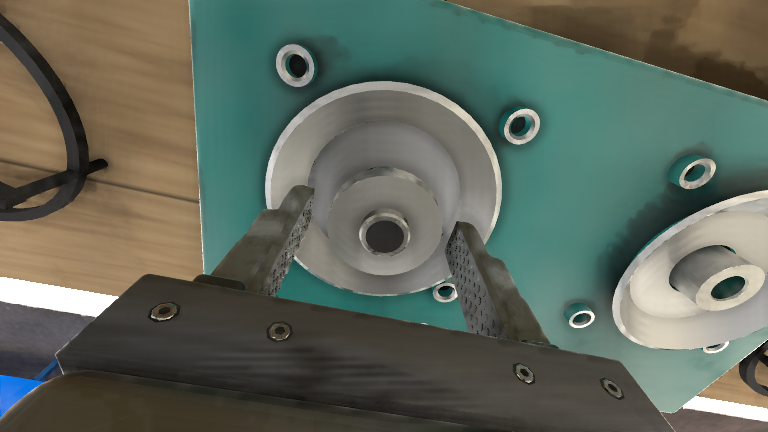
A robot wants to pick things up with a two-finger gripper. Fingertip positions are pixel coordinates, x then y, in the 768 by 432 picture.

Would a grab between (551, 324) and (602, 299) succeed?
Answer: No

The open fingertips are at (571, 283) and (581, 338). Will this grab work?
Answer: Yes

